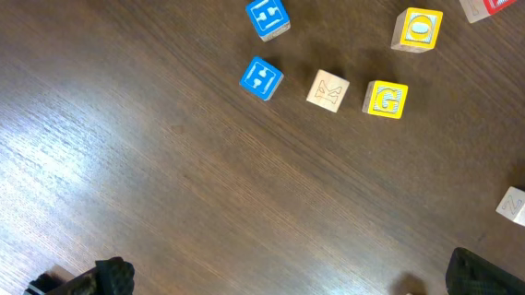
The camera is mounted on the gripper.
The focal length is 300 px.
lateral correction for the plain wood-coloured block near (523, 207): right
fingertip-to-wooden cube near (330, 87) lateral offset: right 4.6 centimetres
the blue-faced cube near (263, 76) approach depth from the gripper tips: 21.6 centimetres
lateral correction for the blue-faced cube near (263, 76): left
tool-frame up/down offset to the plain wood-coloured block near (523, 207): down 9.1 centimetres
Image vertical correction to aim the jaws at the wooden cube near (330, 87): up
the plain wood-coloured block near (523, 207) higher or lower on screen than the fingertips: higher
